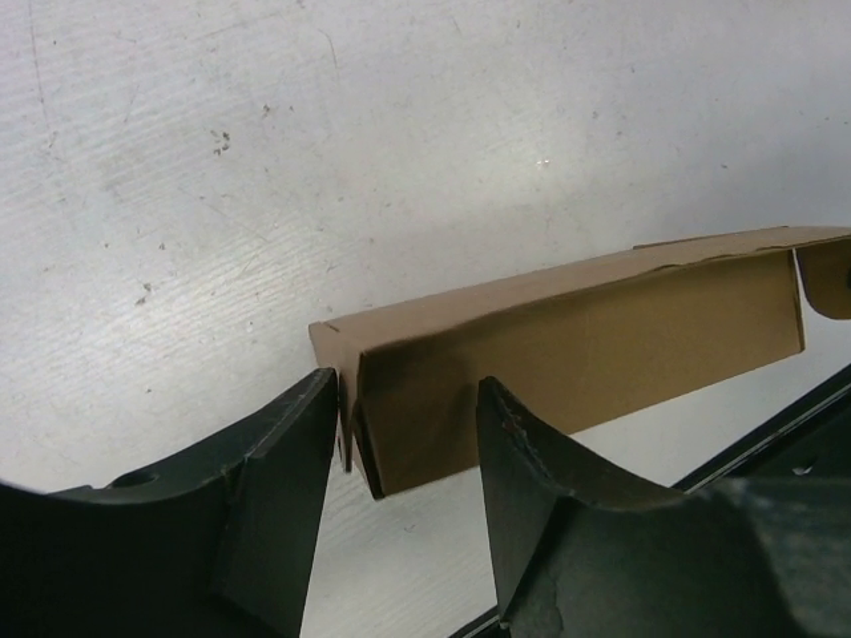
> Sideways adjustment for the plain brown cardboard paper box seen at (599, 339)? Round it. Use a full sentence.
The left/right displacement of the plain brown cardboard paper box seen at (599, 339) relative to the tool tip is 6 centimetres to the right.
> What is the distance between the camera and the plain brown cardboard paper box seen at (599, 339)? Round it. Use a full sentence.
Looking through the camera, the plain brown cardboard paper box seen at (599, 339) is about 17 centimetres away.
